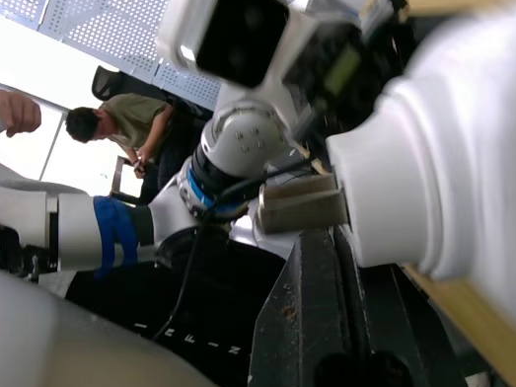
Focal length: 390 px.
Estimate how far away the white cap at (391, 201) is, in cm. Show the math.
Actual span ≈ 2.7 cm
Edges: (370, 120), (407, 262)
Span in pixels = √((407 − 370)² + (262 − 120)²) = 147 px
Distance from the camera = focal length × actual span / span in pixels = 390 × 2.7 / 147 = 7.2 cm
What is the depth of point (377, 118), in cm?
7.2
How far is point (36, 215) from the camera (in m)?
0.291
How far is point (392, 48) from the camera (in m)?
0.164
